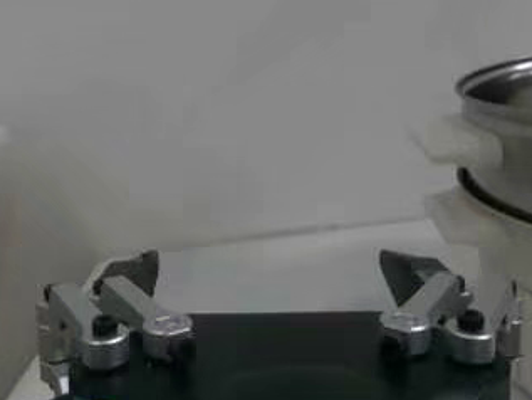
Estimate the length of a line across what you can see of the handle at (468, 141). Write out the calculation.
Actual size ≈ 5.7 cm
Edge pixels: (415, 141), (499, 141)
Apparent size = 499 - 415 = 84 px
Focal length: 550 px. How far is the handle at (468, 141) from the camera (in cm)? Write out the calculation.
Distance = focal length * actual size / apparent size = 550 * 5.7 / 84 = 37.3 cm
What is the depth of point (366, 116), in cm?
70.6
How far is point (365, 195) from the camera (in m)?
0.732
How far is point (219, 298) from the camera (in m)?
0.610
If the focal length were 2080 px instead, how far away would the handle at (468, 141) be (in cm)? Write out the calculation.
Distance = focal length * actual size / apparent size = 2080 * 5.7 / 84 = 141.1 cm
